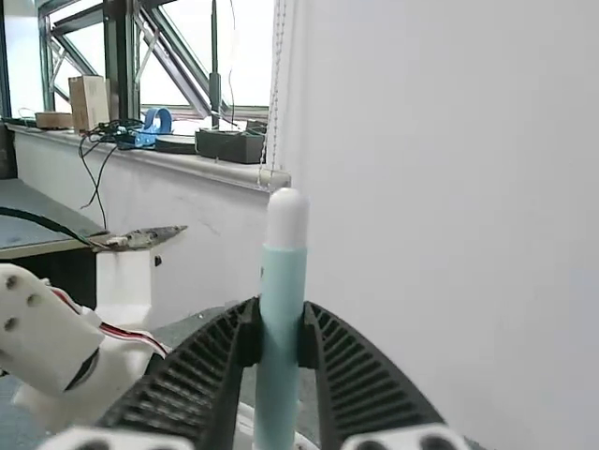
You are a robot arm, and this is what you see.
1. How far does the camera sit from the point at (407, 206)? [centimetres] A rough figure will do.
54
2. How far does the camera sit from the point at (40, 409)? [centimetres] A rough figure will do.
19
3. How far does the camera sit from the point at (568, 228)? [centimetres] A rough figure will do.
42
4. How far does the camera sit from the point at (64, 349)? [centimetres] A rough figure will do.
16
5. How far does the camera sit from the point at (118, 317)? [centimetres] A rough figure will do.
21
